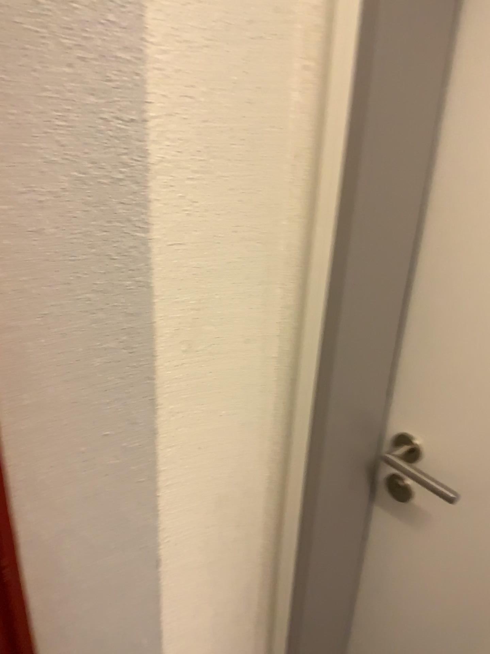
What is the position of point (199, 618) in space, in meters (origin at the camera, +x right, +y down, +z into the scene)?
(-0.08, 0.51, 0.93)

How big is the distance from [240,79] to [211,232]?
7.1 inches

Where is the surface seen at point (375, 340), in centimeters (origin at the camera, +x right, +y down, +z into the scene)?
(21, 3, 87)

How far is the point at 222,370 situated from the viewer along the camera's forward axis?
76 centimetres

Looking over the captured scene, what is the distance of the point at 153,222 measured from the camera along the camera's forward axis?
57 cm

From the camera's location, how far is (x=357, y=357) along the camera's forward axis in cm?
84

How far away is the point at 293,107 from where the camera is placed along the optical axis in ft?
2.42

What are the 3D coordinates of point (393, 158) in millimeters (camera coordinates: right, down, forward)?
(200, -216, 729)

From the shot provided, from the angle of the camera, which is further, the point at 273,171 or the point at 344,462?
the point at 344,462

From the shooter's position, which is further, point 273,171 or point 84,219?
point 273,171

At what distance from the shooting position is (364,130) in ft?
2.28

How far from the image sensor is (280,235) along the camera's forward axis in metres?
0.80

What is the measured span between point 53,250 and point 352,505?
0.70 meters

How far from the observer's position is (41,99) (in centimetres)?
57

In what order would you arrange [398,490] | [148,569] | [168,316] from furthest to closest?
[398,490]
[148,569]
[168,316]

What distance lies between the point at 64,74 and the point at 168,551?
60 cm

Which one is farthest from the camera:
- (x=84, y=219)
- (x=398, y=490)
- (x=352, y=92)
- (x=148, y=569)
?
(x=398, y=490)

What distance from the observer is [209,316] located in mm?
708

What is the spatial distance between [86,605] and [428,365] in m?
0.68

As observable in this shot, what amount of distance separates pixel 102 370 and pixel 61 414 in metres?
0.13

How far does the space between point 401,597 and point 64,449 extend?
696 millimetres

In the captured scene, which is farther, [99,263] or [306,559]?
[306,559]

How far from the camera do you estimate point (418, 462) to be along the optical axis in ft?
2.98
